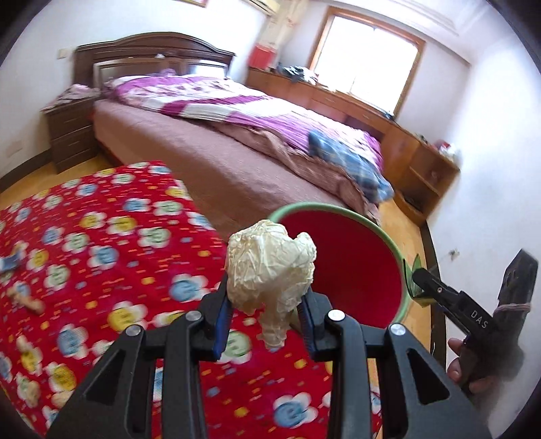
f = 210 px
Input: From where this photo was taken, how far away is the spot at pixel (x=250, y=92)? [m]
Output: 1.86
Input: I want to know how far the spot at pixel (x=222, y=82) is from the camera. [m]
Output: 1.86
Input: Which is nearer to the camera, would you say: the spot at pixel (x=243, y=274) or the spot at pixel (x=365, y=185)?
Output: spot at pixel (x=243, y=274)
Input: Checking: how far is the spot at pixel (x=435, y=215) from my camera right now? [m]
Output: 1.62
